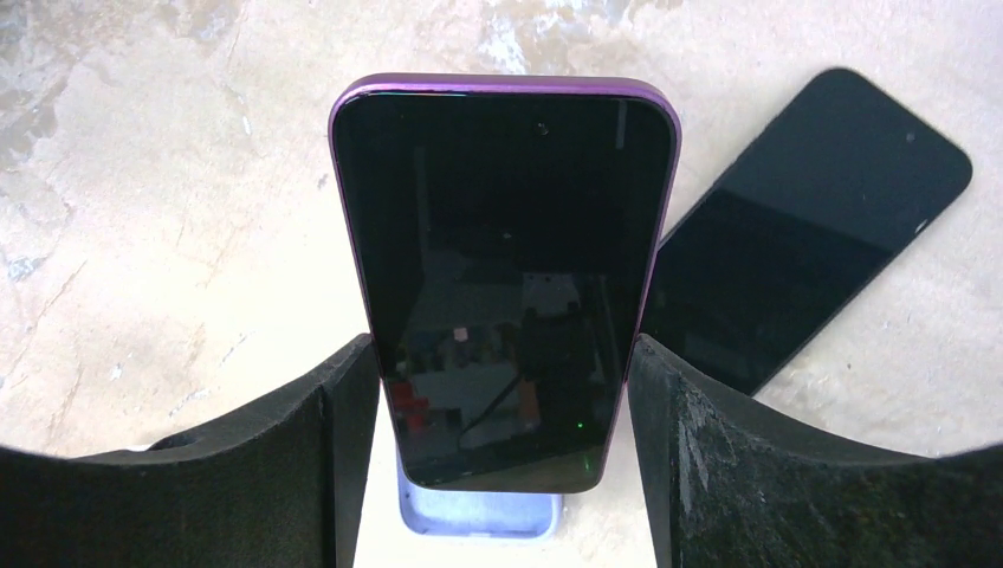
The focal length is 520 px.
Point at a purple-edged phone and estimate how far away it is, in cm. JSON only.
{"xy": [503, 172], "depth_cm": 10.5}
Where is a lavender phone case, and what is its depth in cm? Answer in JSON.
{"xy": [444, 514], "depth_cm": 23.9}
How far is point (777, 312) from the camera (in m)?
0.208
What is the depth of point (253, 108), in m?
0.261
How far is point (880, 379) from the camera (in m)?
0.207
